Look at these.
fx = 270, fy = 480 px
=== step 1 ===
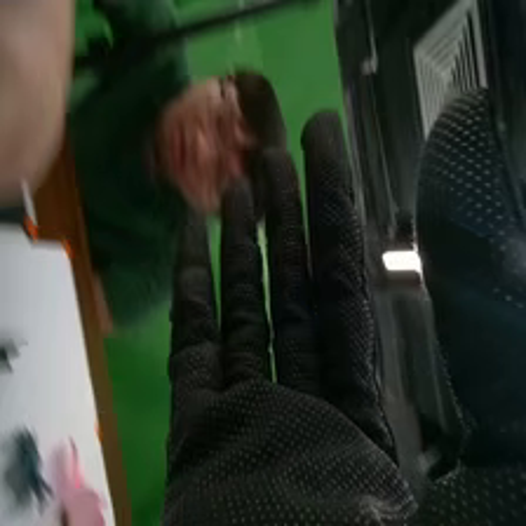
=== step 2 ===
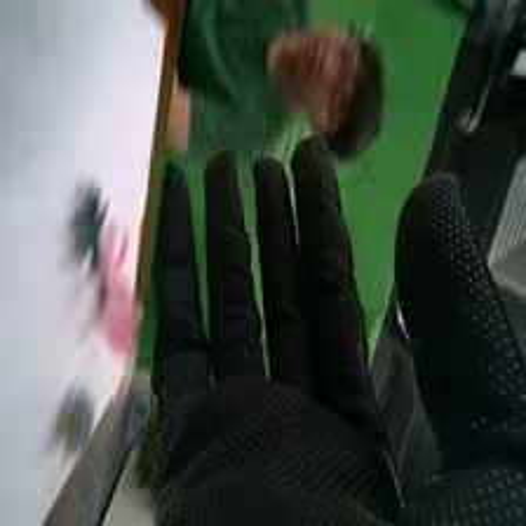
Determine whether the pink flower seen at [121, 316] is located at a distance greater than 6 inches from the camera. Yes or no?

yes

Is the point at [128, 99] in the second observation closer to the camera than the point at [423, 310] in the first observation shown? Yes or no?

yes

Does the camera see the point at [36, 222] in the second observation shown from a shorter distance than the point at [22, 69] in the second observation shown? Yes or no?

no

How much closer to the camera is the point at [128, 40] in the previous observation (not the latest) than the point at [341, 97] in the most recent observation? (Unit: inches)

7.9

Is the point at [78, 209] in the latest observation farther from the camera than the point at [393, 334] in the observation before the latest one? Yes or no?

no

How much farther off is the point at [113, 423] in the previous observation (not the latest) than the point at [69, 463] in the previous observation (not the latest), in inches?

4.7

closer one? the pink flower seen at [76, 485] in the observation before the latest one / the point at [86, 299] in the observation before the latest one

pink flower seen at [76, 485] in the observation before the latest one

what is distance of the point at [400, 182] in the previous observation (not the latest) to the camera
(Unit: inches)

94.1

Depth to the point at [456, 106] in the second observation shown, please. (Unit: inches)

94.2

